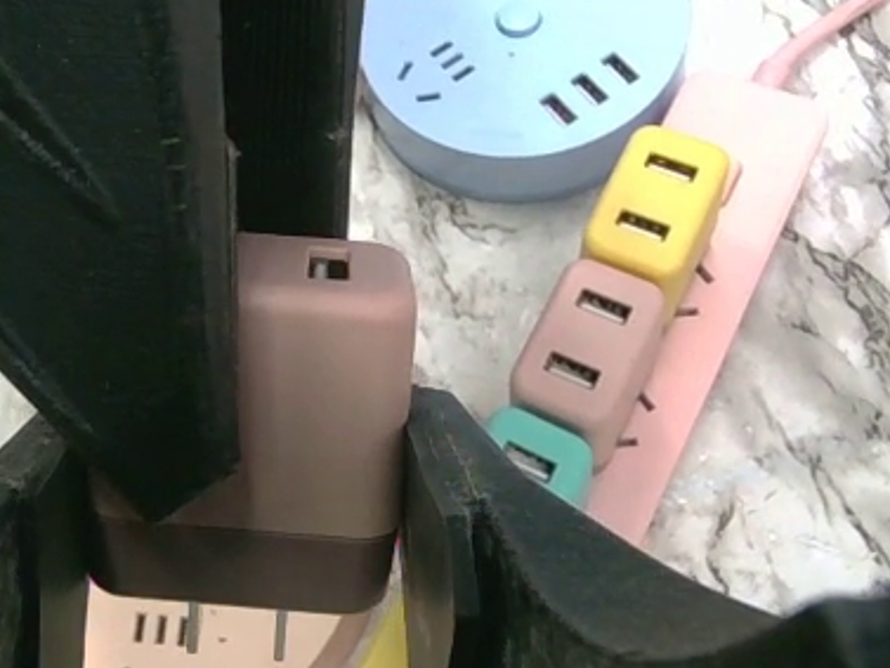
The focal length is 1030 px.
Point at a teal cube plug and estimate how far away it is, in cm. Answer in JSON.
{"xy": [563, 454], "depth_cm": 23.2}
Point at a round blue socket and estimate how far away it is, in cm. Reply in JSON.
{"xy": [527, 3], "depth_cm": 33.9}
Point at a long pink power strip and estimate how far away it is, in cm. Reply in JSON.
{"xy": [756, 121], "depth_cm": 30.5}
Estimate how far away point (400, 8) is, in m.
0.351
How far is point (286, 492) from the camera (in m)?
0.128
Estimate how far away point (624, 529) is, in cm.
26.5
